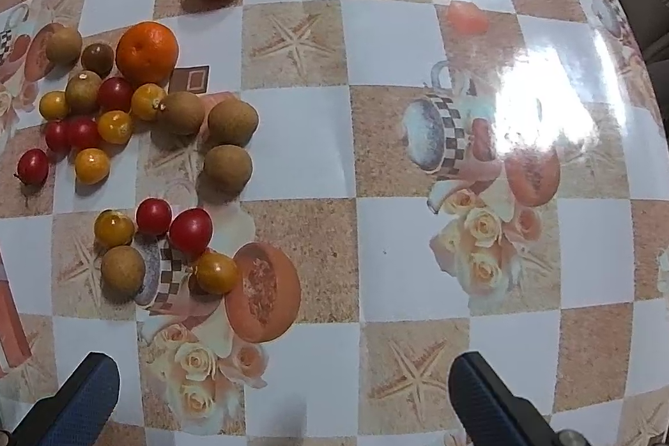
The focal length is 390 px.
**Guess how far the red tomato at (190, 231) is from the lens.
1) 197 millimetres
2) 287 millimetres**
1

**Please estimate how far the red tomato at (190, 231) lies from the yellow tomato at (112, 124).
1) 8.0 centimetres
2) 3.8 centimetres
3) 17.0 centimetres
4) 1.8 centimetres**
1

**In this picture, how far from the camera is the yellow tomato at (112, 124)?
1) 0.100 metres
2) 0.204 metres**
2

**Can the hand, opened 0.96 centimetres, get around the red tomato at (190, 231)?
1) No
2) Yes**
1

